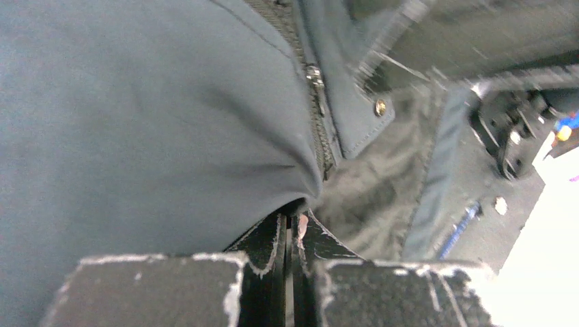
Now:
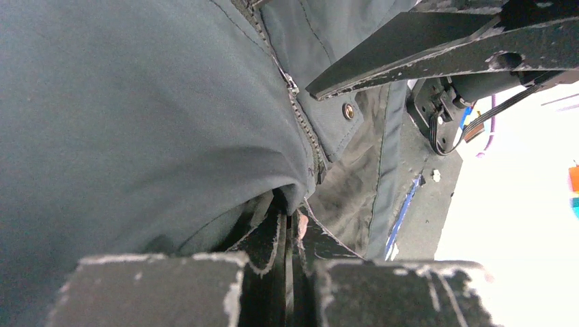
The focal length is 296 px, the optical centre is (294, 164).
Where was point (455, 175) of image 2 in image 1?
[531, 203]
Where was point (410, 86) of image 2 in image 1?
[478, 93]
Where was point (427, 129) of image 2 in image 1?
[495, 148]
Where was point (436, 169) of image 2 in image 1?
[502, 198]
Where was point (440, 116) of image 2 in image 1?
[515, 131]
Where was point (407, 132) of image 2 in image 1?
[467, 150]
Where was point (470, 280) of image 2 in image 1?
on the gripper
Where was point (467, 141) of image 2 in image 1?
[556, 160]
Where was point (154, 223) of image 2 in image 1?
hidden
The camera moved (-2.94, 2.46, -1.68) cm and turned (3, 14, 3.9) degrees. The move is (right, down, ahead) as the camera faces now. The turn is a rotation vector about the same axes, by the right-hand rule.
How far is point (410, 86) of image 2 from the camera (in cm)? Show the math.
Same point in image 1: (478, 93)
Lens distortion: small
Without the rotation = (478, 93) rotated by (-3, -14, -3.9) degrees = (384, 107)
Disparity in x = 384 - 410 = -26 px
Pixels from centre = 384 - 294 = 90 px
Depth = (focal length * move right - pixels from centre * move ahead) / disparity = (296 * (-2.94) - 90 * (-1.68)) / (-26) = (-870.24 - (-151.2)) / (-26) = -719.04 / (-26) = 27.7 cm
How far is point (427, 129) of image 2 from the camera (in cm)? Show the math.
Same point in image 1: (495, 148)
Lens distortion: small
Without the rotation = (495, 148) rotated by (-3, -14, -3.9) degrees = (402, 155)
Disparity in y = 155 - 129 = 26 px
Pixels from centre = 155 - 164 = -9 px
Depth = (focal length * move down - pixels from centre * move ahead) / disparity = (296 * 2.46 - (-9) * (-1.68)) / 26 = (728.16 - 15.12) / 26 = 713.04 / 26 = 27.4 cm
